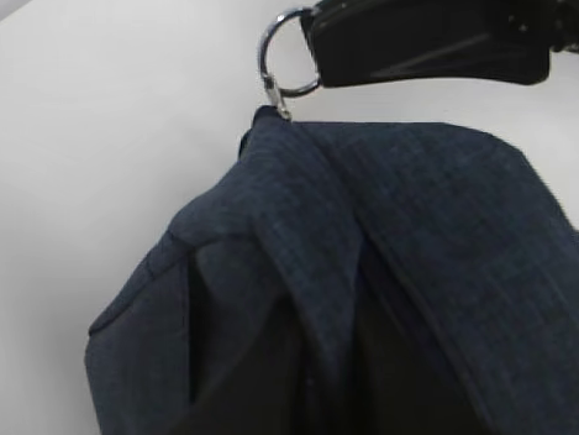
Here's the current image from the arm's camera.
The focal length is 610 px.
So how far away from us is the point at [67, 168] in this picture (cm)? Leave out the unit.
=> 39.4
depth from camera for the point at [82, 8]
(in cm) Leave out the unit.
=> 44.7
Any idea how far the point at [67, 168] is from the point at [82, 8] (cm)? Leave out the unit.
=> 13.4
